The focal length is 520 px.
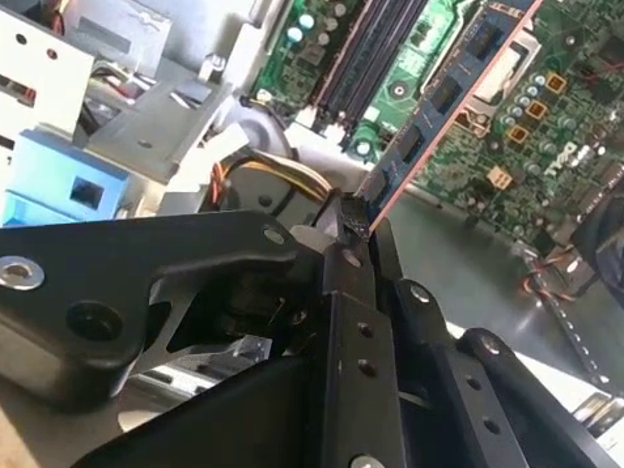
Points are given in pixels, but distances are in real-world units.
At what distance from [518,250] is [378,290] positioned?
29.2 centimetres

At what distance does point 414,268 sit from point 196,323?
18.4 centimetres

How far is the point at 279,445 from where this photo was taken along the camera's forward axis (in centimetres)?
7.0

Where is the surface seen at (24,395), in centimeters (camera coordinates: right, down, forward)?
(-3.7, 2.1, 6.7)

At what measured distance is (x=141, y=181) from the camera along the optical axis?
8.06 inches

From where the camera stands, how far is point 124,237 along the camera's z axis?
0.089 metres

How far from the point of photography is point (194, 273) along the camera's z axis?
9.2 centimetres

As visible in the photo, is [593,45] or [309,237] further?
[593,45]

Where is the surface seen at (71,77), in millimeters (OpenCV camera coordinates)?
(-84, -54, 185)

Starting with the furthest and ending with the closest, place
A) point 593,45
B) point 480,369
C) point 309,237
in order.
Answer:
point 593,45
point 309,237
point 480,369

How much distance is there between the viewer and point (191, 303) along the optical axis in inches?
4.05

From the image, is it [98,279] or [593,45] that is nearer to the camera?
[98,279]

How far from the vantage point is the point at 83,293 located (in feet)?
0.242

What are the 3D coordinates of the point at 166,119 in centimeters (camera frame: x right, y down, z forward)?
(-7.0, -5.5, 25.5)

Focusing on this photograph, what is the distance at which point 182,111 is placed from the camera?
272 mm

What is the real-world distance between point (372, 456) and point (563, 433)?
46 millimetres

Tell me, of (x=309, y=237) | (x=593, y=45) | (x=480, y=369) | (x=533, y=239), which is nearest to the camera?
(x=480, y=369)

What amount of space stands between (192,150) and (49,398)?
184 millimetres

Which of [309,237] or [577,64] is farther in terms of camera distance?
[577,64]

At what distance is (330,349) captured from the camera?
82 millimetres

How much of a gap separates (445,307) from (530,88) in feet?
0.520

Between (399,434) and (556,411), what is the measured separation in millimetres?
44

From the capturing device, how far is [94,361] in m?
0.066
